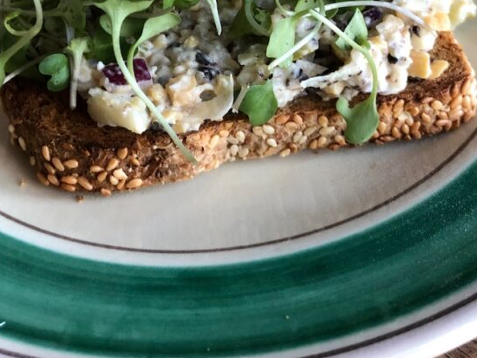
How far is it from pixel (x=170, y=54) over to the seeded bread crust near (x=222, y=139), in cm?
about 2.5 centimeters
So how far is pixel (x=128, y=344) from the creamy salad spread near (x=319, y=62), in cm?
about 8.3 centimeters
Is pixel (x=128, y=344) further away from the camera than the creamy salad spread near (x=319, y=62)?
nope
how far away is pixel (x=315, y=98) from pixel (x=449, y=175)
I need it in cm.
about 3.9 centimeters
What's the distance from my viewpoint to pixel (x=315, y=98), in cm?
about 31.8 centimeters
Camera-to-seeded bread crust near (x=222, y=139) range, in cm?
about 31.1 centimeters
